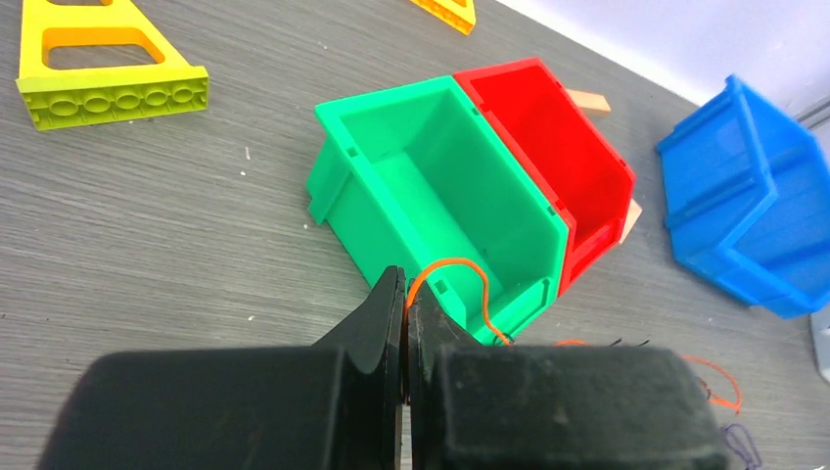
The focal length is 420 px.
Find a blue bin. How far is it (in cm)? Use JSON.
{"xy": [745, 165], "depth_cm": 43.1}
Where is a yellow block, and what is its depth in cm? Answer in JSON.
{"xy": [76, 97], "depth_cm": 24.3}
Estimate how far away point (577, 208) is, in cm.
40.0
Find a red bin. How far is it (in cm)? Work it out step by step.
Location: (580, 173)
Edges: (513, 61), (604, 251)
Size in the image = sqrt((604 - 513)**2 + (251 - 61)**2) = 211 px
True size ~ 18.2 cm
Depth = focal length * true size / size in the image = 420 * 18.2 / 211 = 36.2 cm
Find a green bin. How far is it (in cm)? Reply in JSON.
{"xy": [425, 193], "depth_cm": 35.0}
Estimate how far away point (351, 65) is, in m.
0.386
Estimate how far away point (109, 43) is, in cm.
28.6
